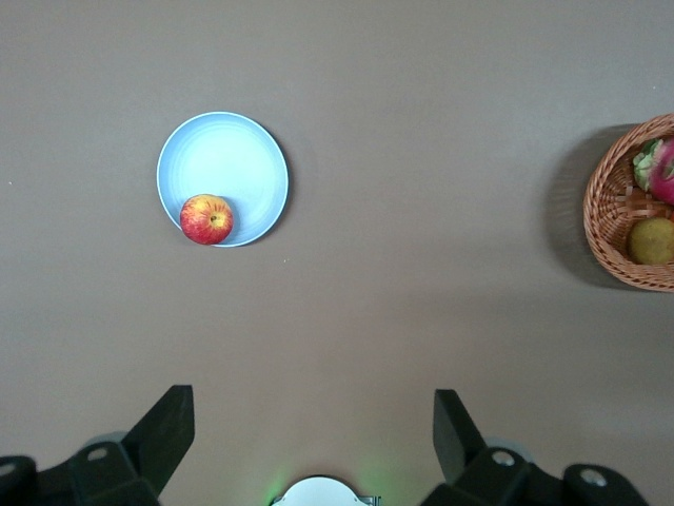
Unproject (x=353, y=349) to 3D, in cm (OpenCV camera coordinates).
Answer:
(2.1, 15.1, 67.3)

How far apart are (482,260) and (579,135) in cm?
23.3

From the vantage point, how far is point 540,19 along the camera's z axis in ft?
1.902

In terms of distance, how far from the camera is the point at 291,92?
607 mm

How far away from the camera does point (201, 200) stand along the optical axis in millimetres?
586

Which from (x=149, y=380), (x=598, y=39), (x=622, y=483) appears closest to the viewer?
(x=622, y=483)

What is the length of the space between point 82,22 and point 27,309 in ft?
1.520

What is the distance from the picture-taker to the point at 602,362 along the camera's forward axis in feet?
2.181

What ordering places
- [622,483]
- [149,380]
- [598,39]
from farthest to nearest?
1. [149,380]
2. [598,39]
3. [622,483]

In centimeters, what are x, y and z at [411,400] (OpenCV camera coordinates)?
(11.9, 24.0, 68.5)

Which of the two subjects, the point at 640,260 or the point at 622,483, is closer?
the point at 622,483

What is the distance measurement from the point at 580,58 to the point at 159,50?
619mm

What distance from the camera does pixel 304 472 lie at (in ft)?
2.344

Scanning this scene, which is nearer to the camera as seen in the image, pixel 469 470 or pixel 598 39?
pixel 469 470

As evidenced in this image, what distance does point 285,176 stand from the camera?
1.988 feet

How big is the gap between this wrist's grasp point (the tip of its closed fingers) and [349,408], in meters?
0.562

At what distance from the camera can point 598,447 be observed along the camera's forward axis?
0.689 m

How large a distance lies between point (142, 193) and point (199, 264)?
14.1 cm

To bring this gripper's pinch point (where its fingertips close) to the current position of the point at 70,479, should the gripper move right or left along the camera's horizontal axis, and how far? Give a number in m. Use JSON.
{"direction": "left", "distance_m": 0.055}

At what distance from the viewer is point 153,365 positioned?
68.8 centimetres

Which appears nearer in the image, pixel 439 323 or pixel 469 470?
pixel 469 470

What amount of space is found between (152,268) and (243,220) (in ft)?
0.572

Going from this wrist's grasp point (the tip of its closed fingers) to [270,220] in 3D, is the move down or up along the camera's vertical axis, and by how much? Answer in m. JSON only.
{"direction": "up", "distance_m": 0.118}

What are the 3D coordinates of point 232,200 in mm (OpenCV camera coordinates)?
(-167, -88, 631)

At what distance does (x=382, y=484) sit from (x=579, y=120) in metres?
0.674

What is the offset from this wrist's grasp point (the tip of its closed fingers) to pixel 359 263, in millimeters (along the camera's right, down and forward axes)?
(41, -54, 484)

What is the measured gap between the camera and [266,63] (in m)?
0.601
